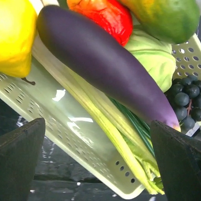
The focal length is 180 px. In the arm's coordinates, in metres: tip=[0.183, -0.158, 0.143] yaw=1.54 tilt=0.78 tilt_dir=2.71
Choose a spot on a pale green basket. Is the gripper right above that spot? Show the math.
Pale green basket: at (59, 113)
Going straight down, the gripper lands at: (66, 100)
Offset right in the picture ~ -0.011 m
Offset up in the picture ~ -0.018 m
Picture right, in the arm's axes = (cos(yaw), sin(yaw)) = (cos(1.54), sin(1.54)) = (0.031, 1.000)
Picture up, in the arm's axes = (-sin(yaw), cos(yaw)) = (-1.000, 0.031)
Move = offset right * picture right + offset up * picture up = -0.011 * (0.031, 1.000) + (-0.018) * (-1.000, 0.031) = (0.018, -0.012) m
Goal = tip + move = (0.183, -0.158) + (0.018, -0.012) = (0.201, -0.170) m
Distance to move = sqrt(0.018**2 + (-0.012)**2) = 0.022 m
Lined up (within 0.02 m)? 0.022 >= 0.02, so no
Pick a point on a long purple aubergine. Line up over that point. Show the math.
Long purple aubergine: at (105, 62)
Going straight down, the gripper lands at: (66, 100)
Offset right in the picture ~ 0.010 m
Offset up in the picture ~ 0.049 m
Picture right, in the arm's axes = (cos(yaw), sin(yaw)) = (cos(1.54), sin(1.54)) = (0.031, 1.000)
Picture up, in the arm's axes = (-sin(yaw), cos(yaw)) = (-1.000, 0.031)
Move = offset right * picture right + offset up * picture up = 0.010 * (0.031, 1.000) + 0.049 * (-1.000, 0.031) = (-0.049, 0.012) m
Goal = tip + move = (0.183, -0.158) + (-0.049, 0.012) = (0.134, -0.146) m
Distance to move = sqrt((-0.049)**2 + 0.012**2) = 0.050 m
Lined up already (within 0.02 m)? 0.050 >= 0.02, so no
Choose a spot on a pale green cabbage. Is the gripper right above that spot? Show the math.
Pale green cabbage: at (153, 58)
Going straight down, the gripper lands at: (66, 100)
Offset right in the picture ~ 0.082 m
Offset up in the picture ~ 0.057 m
Picture right, in the arm's axes = (cos(yaw), sin(yaw)) = (cos(1.54), sin(1.54)) = (0.031, 1.000)
Picture up, in the arm's axes = (-sin(yaw), cos(yaw)) = (-1.000, 0.031)
Move = offset right * picture right + offset up * picture up = 0.082 * (0.031, 1.000) + 0.057 * (-1.000, 0.031) = (-0.054, 0.084) m
Goal = tip + move = (0.183, -0.158) + (-0.054, 0.084) = (0.129, -0.074) m
Distance to move = sqrt((-0.054)**2 + 0.084**2) = 0.100 m
Lined up (within 0.02 m)? 0.100 >= 0.02, so no
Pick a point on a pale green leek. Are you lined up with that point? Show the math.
Pale green leek: at (113, 125)
Going straight down, the gripper lands at: (66, 100)
Offset right in the picture ~ 0.047 m
Offset up in the picture ~ -0.026 m
Picture right, in the arm's axes = (cos(yaw), sin(yaw)) = (cos(1.54), sin(1.54)) = (0.031, 1.000)
Picture up, in the arm's axes = (-sin(yaw), cos(yaw)) = (-1.000, 0.031)
Move = offset right * picture right + offset up * picture up = 0.047 * (0.031, 1.000) + (-0.026) * (-1.000, 0.031) = (0.027, 0.046) m
Goal = tip + move = (0.183, -0.158) + (0.027, 0.046) = (0.210, -0.112) m
Distance to move = sqrt(0.027**2 + 0.046**2) = 0.053 m
Lined up (within 0.02 m)? 0.053 >= 0.02, so no
